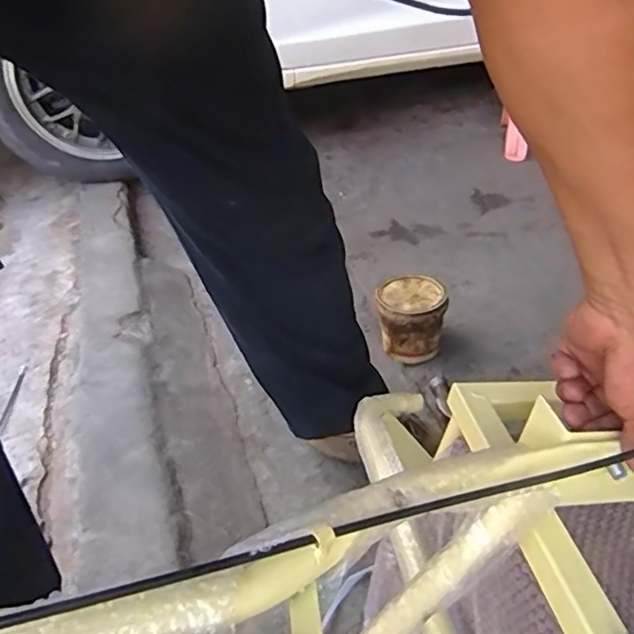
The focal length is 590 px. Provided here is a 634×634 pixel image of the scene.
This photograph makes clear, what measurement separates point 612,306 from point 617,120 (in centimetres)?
11.3

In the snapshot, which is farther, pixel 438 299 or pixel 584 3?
pixel 438 299

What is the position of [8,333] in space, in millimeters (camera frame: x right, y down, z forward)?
(-566, 26, 1126)

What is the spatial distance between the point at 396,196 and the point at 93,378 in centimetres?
90.0

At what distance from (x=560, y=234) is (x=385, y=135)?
0.846 m

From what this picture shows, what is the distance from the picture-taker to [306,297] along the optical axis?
1.892ft

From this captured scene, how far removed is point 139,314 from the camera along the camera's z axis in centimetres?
111.4

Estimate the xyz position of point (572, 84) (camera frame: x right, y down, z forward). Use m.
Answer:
(0.114, -0.104, 0.250)

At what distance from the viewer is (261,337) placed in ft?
2.197

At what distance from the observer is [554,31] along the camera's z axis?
242mm

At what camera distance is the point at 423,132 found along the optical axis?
1.958 meters

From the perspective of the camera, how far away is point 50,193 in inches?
61.64

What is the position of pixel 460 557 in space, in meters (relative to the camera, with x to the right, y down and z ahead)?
(0.093, 0.154, 0.382)

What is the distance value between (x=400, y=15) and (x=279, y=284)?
1.013m

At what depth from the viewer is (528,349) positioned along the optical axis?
96.5 cm

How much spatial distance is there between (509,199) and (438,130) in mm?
622

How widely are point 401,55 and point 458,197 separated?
1.353ft

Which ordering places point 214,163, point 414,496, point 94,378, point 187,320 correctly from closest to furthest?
1. point 414,496
2. point 214,163
3. point 94,378
4. point 187,320

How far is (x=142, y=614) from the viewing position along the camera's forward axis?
0.258 metres

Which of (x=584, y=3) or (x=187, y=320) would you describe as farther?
(x=187, y=320)

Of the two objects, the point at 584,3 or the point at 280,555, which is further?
the point at 280,555

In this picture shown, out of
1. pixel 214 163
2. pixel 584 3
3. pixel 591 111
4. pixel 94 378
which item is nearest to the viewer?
pixel 584 3

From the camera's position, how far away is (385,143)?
73.73 inches
